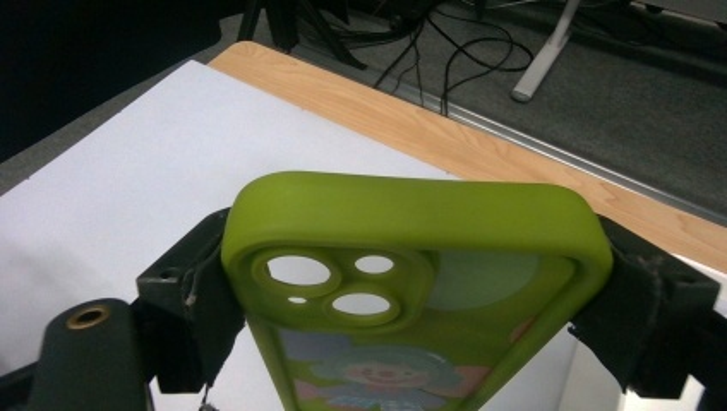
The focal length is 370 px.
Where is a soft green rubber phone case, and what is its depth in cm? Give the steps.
Location: (444, 269)
Edge pixels: (235, 291), (597, 291)
Apparent size = 597 − 235 = 362 px
Physical size ≈ 7.4 cm
Depth = focal length × physical size / apparent size = 370 × 7.4 / 362 = 7.6 cm
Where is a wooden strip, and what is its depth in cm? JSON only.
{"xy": [474, 154], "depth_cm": 45.0}
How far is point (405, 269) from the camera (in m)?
0.074
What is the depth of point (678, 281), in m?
0.061
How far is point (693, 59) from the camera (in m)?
1.463
